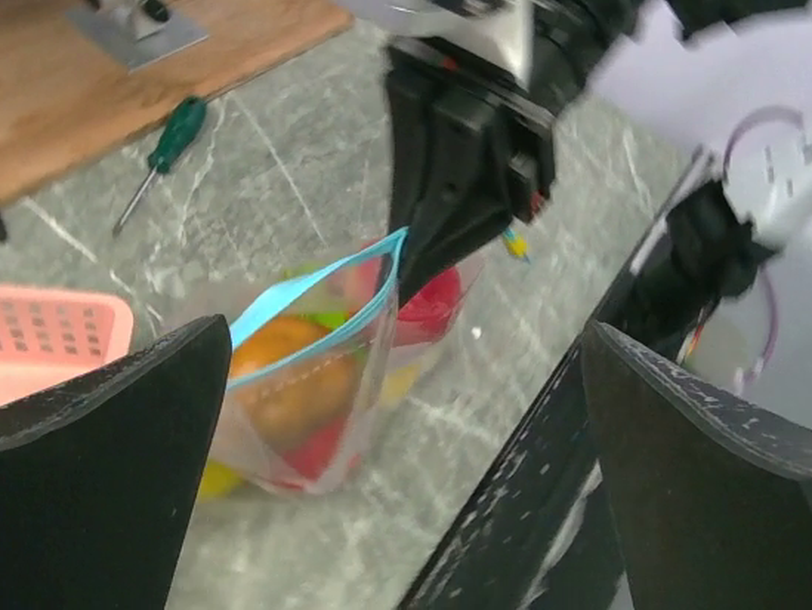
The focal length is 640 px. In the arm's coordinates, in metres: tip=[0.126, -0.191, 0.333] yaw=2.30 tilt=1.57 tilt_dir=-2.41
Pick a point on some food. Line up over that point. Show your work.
Food: pixel (295, 401)
Spot straight below the gripper: (278, 606)
Error right in the image ~ -0.016 m, after correcting for the viewing angle (in raw pixels, the point is right of the landing spot)
Error up in the image ~ 0.057 m
Image right, in the arm's axes = (cos(yaw), sin(yaw)) = (cos(2.30), sin(2.30)) = (-0.666, 0.746)
Image up, in the arm's axes = (-sin(yaw), cos(yaw)) = (-0.746, -0.666)
Move = error right * image right + error up * image up = -0.016 * (-0.666, 0.746) + 0.057 * (-0.746, -0.666) = (-0.032, -0.050) m
Target = tip + move = (0.126, -0.191) + (-0.032, -0.050) = (0.094, -0.241) m
Length of the move = sqrt((-0.032)**2 + (-0.050)**2) = 0.059 m
Lined up already (within 0.02 m)? 0.059 >= 0.02, so no
